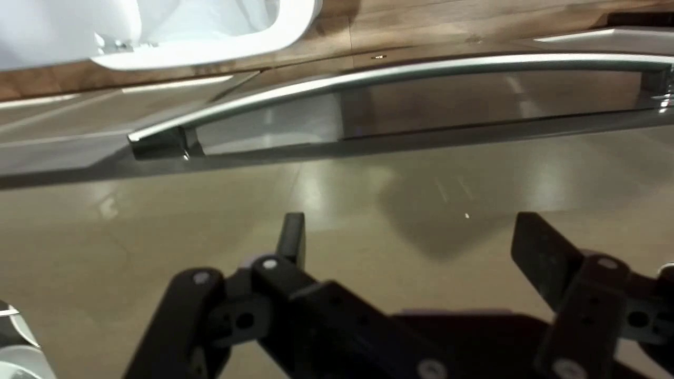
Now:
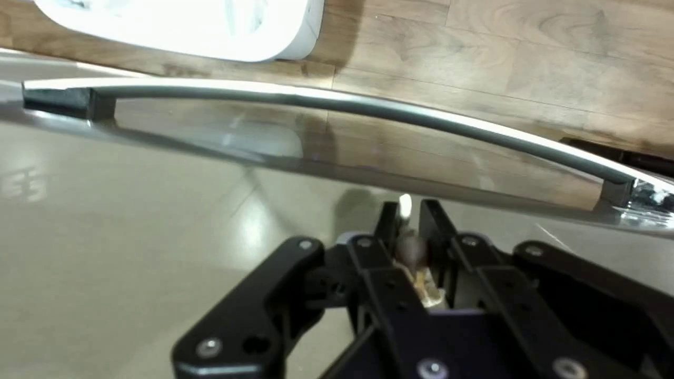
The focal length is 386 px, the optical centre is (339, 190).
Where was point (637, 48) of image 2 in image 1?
out of view
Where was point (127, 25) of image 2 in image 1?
[165, 50]
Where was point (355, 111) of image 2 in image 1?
[395, 80]
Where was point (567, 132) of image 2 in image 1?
[604, 7]
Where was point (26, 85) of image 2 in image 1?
[131, 137]
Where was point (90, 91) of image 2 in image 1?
[179, 129]
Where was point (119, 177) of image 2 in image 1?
[238, 194]
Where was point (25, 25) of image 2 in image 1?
[64, 69]
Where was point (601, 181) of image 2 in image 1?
[640, 73]
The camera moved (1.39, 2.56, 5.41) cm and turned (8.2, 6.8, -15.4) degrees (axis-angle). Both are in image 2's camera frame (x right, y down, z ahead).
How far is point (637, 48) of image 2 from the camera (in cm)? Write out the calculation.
Same point in image 1: out of view, so can't triangulate
Estimated depth ≈ 108.1 cm
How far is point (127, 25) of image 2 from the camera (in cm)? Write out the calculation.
Same point in image 1: (165, 50)
Lens distortion: small
Without the rotation = (165, 50) rotated by (-8.2, -6.8, 15.4) degrees = (155, 57)
Parallax in y = 57 - 25 = 32 px
Pixels from centre = 57 - 190 = -133 px
Depth = (focal length · move down - pixels from centre · move ahead) / parallax = (386 · 2.56 - (-133) · 5.41) / 32 = (988.16 - (-719.53)) / 32 = 1707.69 / 32 = 53.4 cm
